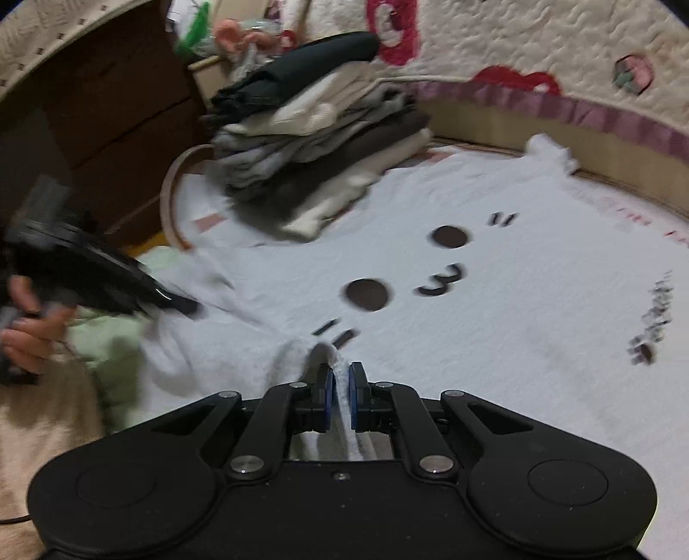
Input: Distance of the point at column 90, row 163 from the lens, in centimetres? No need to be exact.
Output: 51 centimetres.
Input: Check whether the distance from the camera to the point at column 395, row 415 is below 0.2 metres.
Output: yep
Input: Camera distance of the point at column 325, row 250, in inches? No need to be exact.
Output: That's 15 inches.
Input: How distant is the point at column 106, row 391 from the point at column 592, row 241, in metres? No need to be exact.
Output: I get 0.56 metres.
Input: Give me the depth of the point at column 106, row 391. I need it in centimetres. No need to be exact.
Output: 27 centimetres from the camera.
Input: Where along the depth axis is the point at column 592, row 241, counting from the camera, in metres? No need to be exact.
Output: Roughly 0.27 metres.
